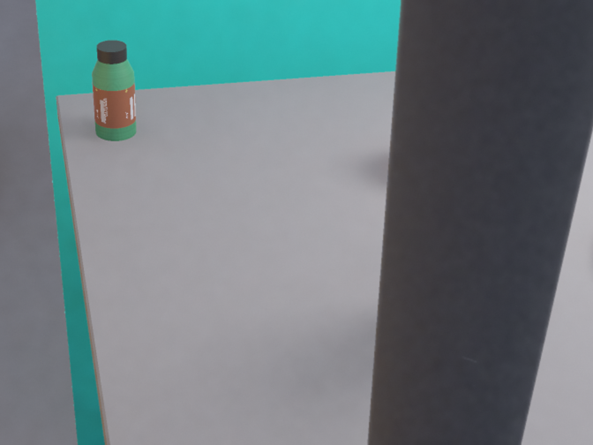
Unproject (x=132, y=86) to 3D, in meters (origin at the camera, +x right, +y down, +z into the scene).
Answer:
(-0.167, -0.139, 1.005)

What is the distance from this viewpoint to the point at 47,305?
1.957 metres

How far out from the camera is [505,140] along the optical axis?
258 millimetres

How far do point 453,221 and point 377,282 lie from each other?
56.8 cm

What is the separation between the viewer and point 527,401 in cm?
33.7

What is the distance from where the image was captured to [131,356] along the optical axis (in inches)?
29.44

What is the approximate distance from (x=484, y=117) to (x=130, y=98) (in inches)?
31.05

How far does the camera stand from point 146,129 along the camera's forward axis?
104.8 centimetres

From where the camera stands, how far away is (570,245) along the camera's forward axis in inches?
35.68

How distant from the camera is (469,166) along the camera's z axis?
266 mm

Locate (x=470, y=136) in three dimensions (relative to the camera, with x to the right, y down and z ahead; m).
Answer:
(0.045, -0.022, 0.260)

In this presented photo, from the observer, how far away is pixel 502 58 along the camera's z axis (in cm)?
24.4

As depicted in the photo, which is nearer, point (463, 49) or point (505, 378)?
point (463, 49)

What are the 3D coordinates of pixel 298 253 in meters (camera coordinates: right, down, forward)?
(0.002, 0.028, 0.872)

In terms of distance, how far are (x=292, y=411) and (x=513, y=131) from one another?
0.483 meters

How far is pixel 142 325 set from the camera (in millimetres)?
779

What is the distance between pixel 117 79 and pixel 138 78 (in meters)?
0.323

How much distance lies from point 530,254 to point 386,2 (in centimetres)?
110.0

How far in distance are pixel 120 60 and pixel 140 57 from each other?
0.312 m
